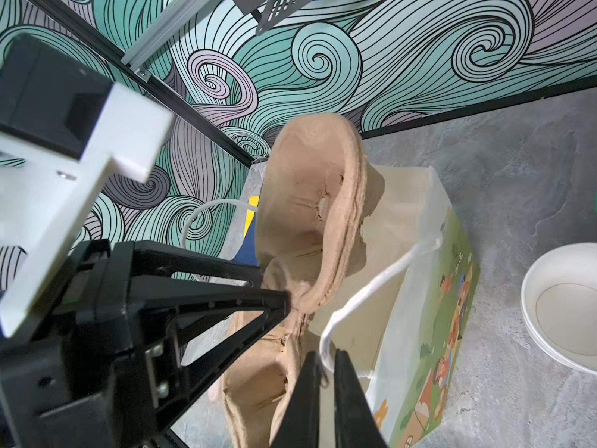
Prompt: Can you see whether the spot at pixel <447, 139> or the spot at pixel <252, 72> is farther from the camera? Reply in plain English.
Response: Of the spot at pixel <447, 139> and the spot at pixel <252, 72>, the one farther from the camera is the spot at pixel <252, 72>.

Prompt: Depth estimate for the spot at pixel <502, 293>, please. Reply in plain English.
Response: The spot at pixel <502, 293> has a depth from the camera of 32.3 cm.

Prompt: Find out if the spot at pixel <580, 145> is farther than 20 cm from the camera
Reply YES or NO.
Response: YES

